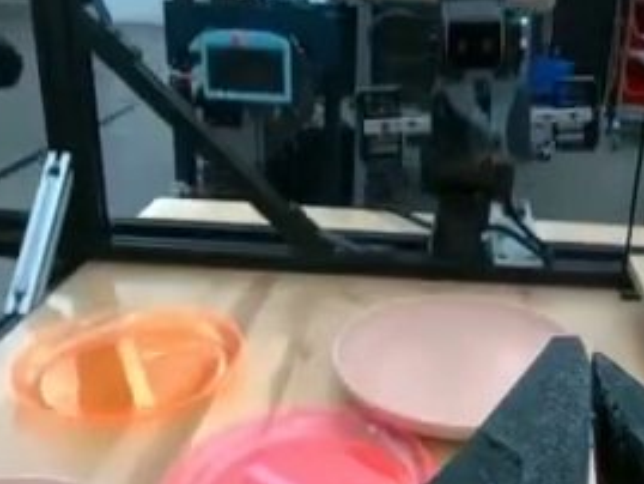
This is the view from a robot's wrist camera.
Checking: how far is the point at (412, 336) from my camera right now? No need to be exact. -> 63 centimetres
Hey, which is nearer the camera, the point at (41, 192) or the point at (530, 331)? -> The point at (530, 331)
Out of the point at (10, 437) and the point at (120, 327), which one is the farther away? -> The point at (120, 327)
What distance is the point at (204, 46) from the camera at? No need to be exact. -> 262 centimetres
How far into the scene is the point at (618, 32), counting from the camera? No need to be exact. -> 372 centimetres
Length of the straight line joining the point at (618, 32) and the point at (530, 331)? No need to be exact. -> 356 centimetres
